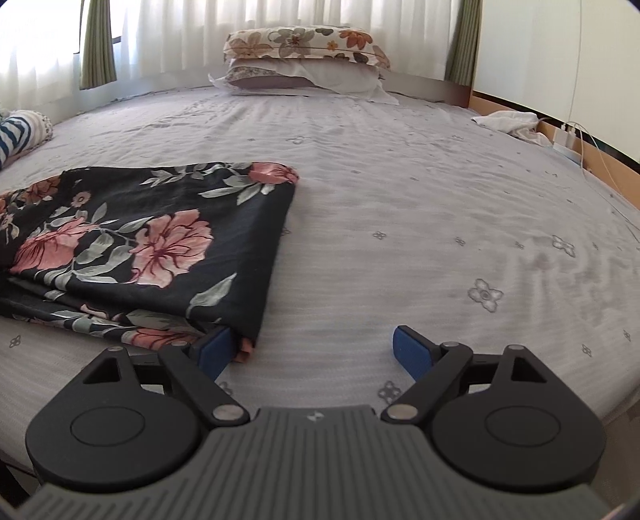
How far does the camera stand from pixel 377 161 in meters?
0.441

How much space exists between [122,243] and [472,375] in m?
0.259

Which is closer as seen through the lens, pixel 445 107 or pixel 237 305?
pixel 237 305

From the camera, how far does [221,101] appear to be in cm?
93.5

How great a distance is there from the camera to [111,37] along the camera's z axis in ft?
3.548

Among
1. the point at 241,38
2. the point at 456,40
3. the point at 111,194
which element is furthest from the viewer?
the point at 456,40

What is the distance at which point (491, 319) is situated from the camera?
183mm

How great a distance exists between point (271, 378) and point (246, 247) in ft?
0.315

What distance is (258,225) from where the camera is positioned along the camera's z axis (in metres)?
0.232

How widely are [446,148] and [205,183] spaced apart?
51.2 cm

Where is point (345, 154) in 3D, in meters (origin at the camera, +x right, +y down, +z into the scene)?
(0.045, -0.159, 0.457)

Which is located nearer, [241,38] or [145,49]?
[241,38]

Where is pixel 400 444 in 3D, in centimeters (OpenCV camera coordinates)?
(1.6, 3.5, 4.6)

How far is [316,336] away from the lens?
0.168 meters

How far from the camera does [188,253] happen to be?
0.211 metres

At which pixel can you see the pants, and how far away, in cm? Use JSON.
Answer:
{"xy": [160, 248], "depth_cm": 21.5}

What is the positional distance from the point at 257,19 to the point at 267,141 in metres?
1.357

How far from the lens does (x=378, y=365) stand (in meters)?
0.154
